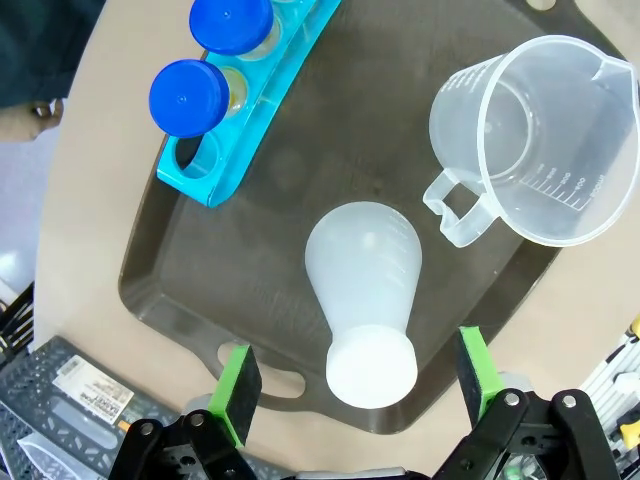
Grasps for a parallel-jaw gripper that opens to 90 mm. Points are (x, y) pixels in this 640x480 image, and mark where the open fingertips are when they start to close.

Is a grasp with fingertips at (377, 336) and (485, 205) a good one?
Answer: No

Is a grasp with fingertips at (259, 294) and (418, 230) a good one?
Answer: No

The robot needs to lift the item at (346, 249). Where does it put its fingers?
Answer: [[324, 386], [417, 271]]

